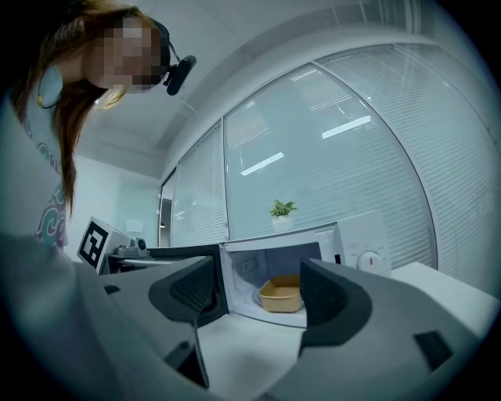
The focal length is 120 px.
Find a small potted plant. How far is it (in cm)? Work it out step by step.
Position in the image: (280, 219)
Edge pixels: (271, 215), (291, 217)
Size in pixels = sqrt((291 - 271)^2 + (217 - 215)^2) = 20 px
Real size ≈ 5.5 cm
Distance = focal length * real size / size in pixels = 120 * 5.5 / 20 = 33.0 cm
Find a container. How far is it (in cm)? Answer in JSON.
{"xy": [286, 290], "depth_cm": 30.8}
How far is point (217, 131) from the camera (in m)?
1.178
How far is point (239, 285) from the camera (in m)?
0.372
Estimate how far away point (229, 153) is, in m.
0.946
